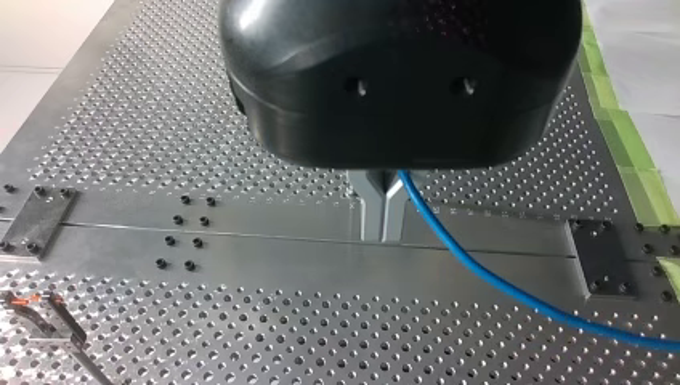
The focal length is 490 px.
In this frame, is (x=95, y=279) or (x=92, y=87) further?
(x=92, y=87)

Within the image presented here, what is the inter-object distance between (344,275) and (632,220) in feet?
1.131

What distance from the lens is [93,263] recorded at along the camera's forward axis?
51.8cm

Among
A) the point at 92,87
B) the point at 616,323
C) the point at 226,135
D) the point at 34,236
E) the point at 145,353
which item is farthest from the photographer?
the point at 92,87

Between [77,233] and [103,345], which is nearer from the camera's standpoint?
[103,345]

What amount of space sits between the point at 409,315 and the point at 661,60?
0.641 metres

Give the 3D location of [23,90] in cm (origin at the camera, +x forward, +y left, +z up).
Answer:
(180.5, 119.2, 43.3)

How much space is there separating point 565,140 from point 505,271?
0.800 feet

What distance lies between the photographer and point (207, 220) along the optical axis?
1.824 feet

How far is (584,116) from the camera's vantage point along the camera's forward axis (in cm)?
69.2

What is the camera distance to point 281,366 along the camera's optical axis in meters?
0.450

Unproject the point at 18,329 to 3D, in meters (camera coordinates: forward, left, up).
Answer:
(0.470, 0.315, -0.117)

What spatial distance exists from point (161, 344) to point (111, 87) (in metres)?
0.429

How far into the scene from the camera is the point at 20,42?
69.56 inches

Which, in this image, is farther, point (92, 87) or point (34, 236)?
point (92, 87)

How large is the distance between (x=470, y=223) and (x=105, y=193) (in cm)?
43.2

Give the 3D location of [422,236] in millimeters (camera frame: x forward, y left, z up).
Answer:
(549, -87, -33)

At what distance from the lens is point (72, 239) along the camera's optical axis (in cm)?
53.8

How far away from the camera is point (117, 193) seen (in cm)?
58.3

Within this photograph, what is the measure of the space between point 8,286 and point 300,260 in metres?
0.298

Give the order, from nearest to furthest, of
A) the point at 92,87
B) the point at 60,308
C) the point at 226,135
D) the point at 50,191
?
the point at 60,308 → the point at 50,191 → the point at 226,135 → the point at 92,87

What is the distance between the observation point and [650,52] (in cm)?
80.3

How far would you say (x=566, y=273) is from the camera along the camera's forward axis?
521 millimetres
